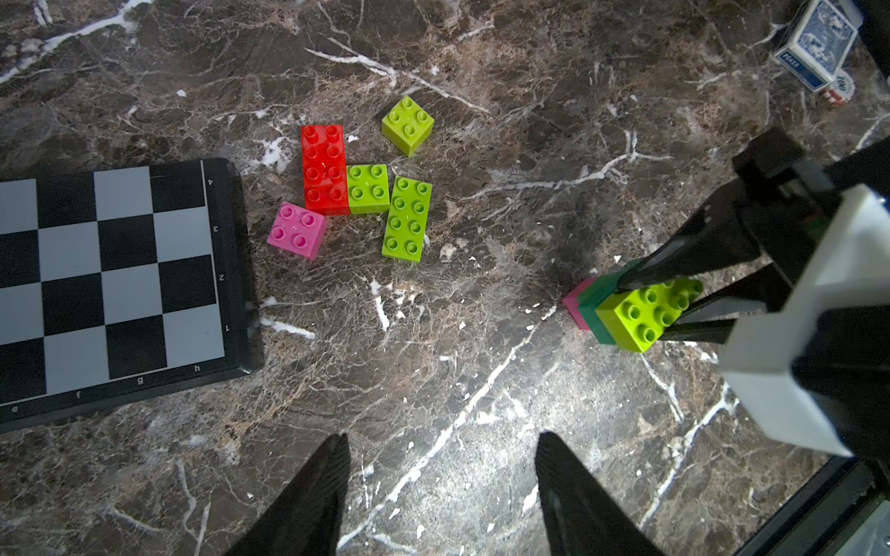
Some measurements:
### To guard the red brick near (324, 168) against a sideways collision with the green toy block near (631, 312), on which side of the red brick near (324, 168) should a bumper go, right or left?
right

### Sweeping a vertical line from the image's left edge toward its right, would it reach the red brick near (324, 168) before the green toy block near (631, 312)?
yes

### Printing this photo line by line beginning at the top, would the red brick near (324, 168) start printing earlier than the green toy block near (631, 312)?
yes

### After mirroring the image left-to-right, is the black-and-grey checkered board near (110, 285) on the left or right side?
right

